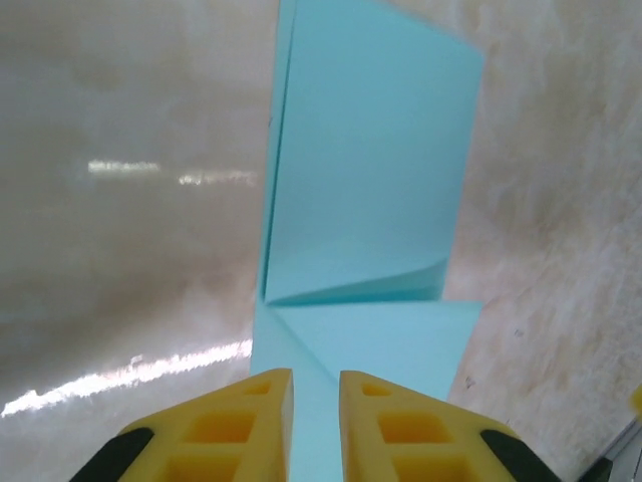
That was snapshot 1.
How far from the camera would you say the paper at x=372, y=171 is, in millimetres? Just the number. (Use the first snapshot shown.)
142
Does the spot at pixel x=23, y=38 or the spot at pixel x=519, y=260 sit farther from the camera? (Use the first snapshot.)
spot at pixel x=519, y=260
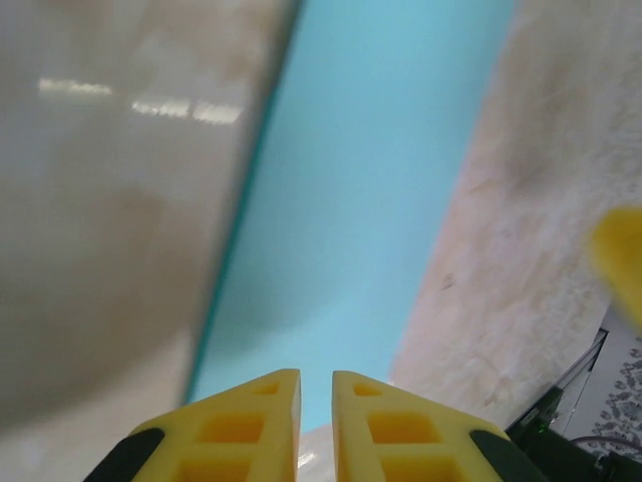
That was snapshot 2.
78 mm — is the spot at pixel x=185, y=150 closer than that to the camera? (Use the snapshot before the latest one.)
no
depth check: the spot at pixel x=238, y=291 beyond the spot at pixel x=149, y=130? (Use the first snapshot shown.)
yes
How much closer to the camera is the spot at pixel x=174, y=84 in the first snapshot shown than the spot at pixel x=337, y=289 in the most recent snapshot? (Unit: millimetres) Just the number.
36
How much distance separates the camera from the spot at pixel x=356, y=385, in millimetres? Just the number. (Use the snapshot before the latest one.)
81
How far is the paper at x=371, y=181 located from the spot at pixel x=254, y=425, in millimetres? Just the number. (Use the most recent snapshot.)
81
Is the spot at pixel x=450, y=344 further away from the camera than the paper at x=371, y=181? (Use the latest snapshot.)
yes
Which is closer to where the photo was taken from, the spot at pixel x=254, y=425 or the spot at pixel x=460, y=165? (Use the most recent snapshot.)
spot at pixel x=254, y=425
